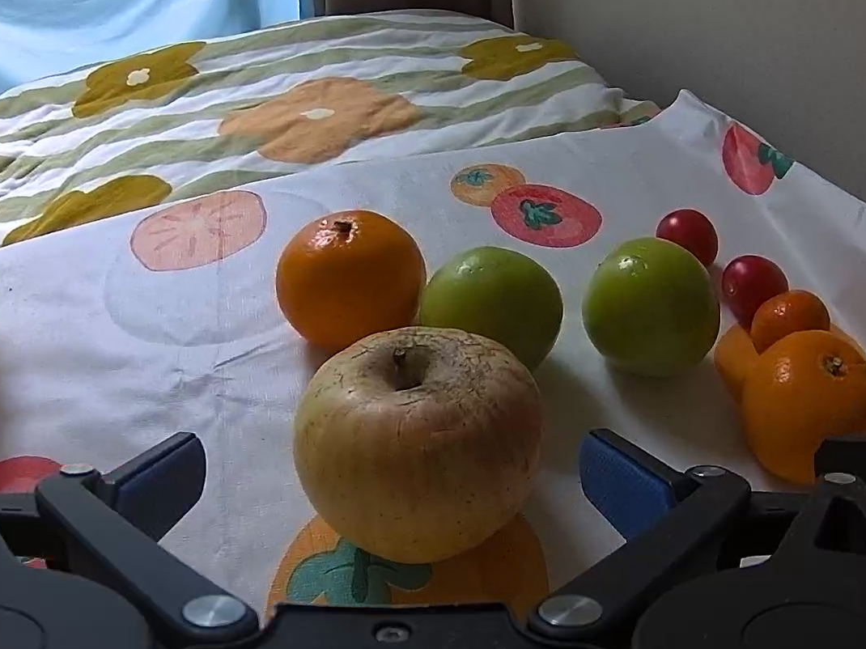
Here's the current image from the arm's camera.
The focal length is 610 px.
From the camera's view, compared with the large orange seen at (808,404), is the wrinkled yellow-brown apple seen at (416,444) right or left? left
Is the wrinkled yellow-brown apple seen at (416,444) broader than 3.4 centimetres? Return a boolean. true
